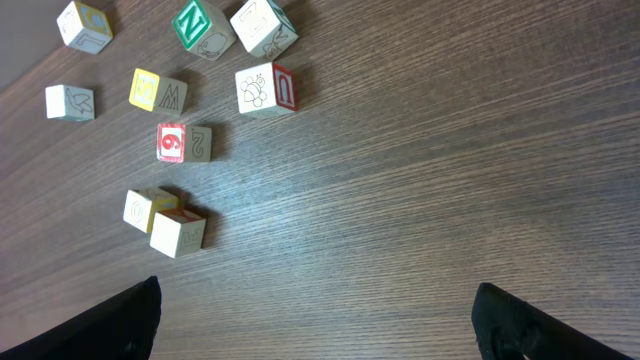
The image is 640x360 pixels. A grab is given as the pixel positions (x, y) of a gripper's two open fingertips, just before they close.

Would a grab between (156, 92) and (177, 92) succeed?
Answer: No

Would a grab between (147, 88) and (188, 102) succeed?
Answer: Yes

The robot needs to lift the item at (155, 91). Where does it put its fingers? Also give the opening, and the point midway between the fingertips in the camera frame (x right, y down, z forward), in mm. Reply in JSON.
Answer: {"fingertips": [[157, 127], [177, 60]], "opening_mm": 61, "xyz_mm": [-132, -74, 285]}

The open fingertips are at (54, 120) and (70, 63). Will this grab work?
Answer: No

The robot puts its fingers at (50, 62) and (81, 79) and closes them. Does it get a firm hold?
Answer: No

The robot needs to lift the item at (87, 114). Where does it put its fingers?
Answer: [[65, 130], [82, 73]]

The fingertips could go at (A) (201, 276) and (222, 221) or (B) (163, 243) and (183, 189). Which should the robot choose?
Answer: B

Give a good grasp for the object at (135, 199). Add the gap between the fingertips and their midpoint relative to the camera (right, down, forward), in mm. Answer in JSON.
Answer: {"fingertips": [[148, 182], [199, 257]], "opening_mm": 88, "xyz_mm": [-129, 35, 289]}

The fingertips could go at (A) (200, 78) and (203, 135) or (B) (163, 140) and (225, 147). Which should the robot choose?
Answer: B

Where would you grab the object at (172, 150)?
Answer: [[180, 186], [193, 98]]

